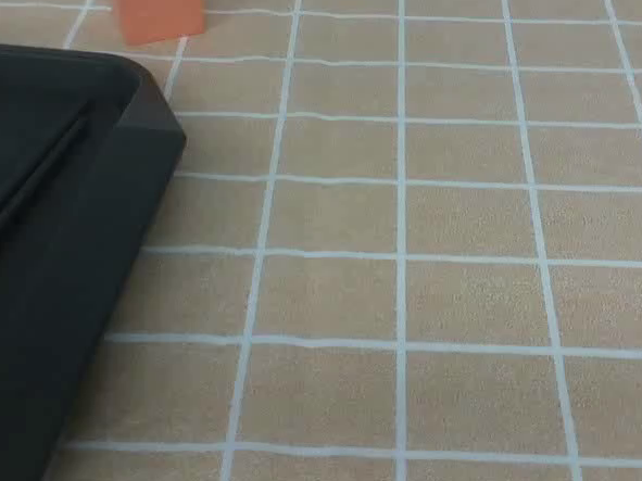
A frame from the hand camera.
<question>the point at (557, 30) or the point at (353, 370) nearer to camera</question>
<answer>The point at (353, 370).</answer>
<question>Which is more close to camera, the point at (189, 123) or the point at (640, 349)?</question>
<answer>The point at (640, 349).</answer>
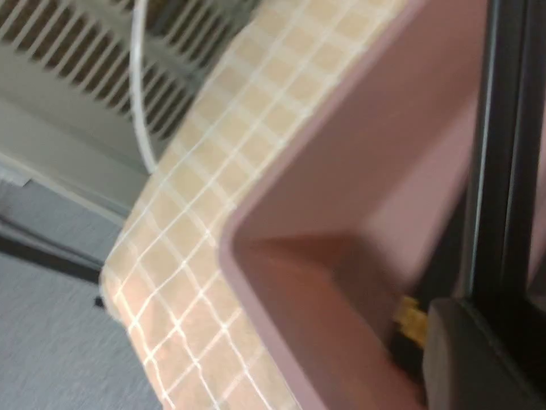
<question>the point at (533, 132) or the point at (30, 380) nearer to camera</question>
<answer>The point at (533, 132).</answer>
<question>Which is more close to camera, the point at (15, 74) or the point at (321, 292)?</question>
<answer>The point at (321, 292).</answer>
